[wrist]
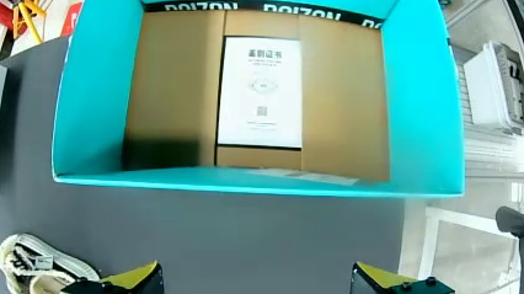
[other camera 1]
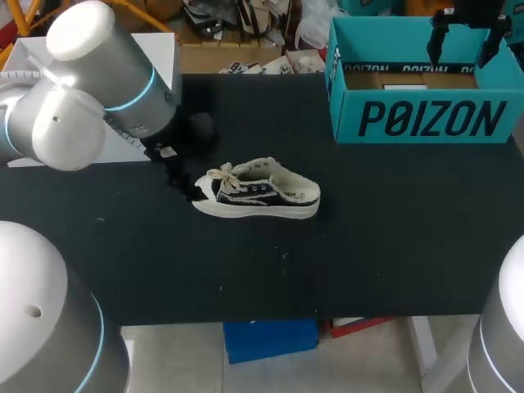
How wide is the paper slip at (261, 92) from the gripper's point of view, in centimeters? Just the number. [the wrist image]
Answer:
10.9
